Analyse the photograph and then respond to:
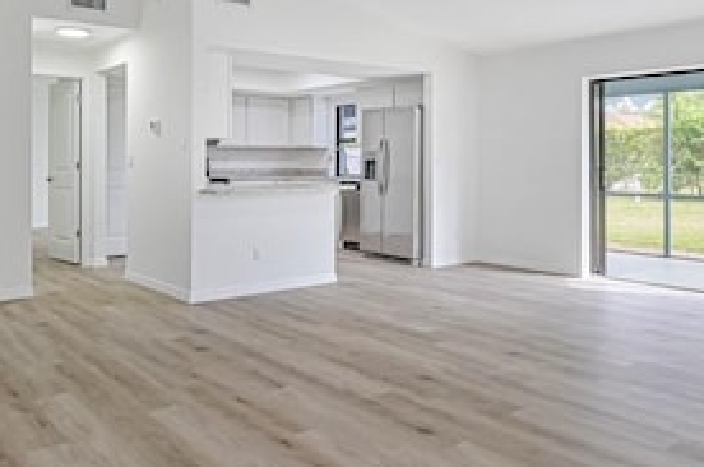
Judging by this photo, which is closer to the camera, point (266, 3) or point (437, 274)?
point (266, 3)

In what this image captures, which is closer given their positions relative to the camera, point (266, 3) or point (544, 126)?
point (266, 3)

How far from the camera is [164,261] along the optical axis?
19.0ft

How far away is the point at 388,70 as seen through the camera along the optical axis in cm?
670

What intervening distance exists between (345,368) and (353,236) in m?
4.81

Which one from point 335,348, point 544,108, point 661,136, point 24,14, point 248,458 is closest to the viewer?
point 248,458

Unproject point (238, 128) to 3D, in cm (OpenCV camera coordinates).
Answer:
(-164, -154, 922)

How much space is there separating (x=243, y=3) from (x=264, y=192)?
1.64 metres

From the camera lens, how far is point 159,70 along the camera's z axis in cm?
564

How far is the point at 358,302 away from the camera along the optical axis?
552 centimetres

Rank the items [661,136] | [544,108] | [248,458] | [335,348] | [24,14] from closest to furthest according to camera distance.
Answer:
1. [248,458]
2. [335,348]
3. [24,14]
4. [544,108]
5. [661,136]

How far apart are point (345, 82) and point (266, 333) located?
15.4 ft

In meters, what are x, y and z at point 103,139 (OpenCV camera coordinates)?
(-2.76, -1.07, 7.08)

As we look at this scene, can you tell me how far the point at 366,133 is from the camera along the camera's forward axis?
25.8ft

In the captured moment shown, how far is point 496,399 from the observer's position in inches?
130

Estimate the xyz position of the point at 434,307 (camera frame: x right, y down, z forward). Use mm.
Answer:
(658, 566, 5329)

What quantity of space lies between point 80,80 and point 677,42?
6.02m

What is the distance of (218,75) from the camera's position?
536cm

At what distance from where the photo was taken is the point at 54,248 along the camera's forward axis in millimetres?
7611

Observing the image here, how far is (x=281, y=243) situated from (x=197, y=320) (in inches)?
54.1

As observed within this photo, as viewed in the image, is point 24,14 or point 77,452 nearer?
point 77,452

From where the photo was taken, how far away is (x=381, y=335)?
448cm

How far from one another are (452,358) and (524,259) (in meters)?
3.54
